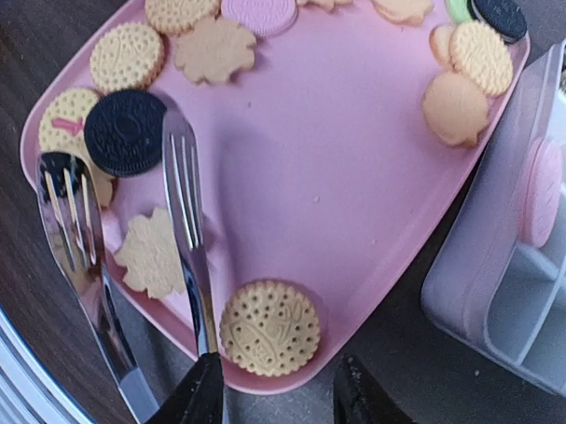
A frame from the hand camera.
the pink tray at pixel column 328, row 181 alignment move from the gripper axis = 2.6cm to the right / 3.3cm up
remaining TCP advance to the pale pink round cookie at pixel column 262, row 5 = 13.0cm
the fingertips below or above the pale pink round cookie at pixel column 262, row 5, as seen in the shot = below
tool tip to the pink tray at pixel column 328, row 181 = 9.3cm
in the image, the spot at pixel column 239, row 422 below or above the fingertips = below
